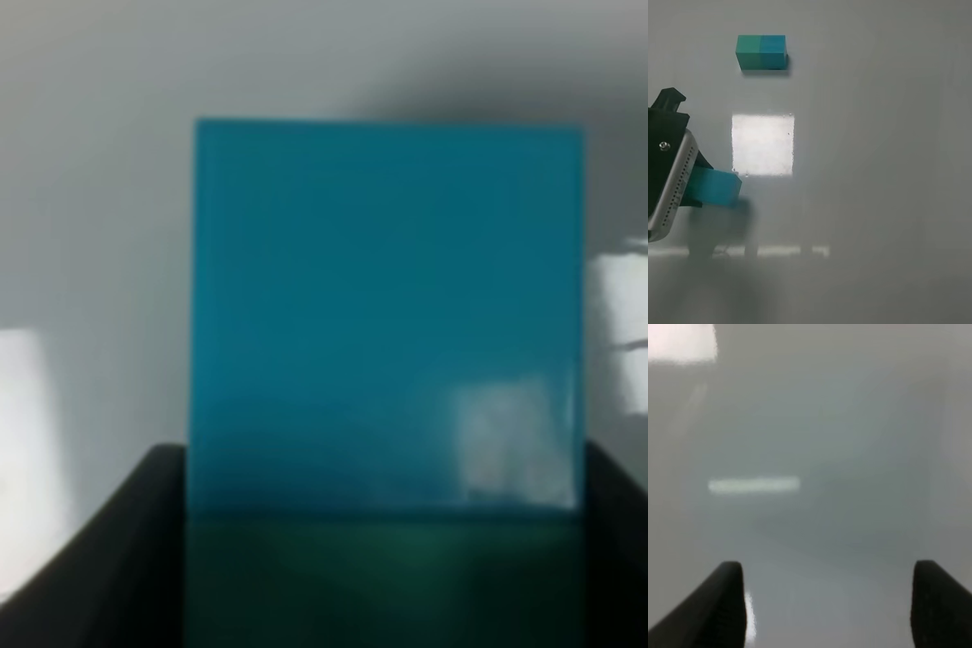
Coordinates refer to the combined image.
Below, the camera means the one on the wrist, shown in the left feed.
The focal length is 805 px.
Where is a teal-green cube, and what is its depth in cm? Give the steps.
Position in the image: (385, 584)
Edges: (193, 389), (579, 389)
Size in the image = 579 - 193 = 386 px
Real size ≈ 4.1 cm
Distance from the camera = focal length * real size / size in the image = 805 * 4.1 / 386 = 8.6 cm
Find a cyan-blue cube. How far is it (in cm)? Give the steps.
Position in the image: (388, 304)
Edges: (190, 388), (580, 393)
Size in the image = sqrt((580 - 190)^2 + (393 - 388)^2) = 390 px
Real size ≈ 4.2 cm
Distance from the camera = focal length * real size / size in the image = 805 * 4.2 / 390 = 8.7 cm
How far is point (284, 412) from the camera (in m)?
0.086
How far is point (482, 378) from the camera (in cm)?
8.7
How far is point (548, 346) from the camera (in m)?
0.087
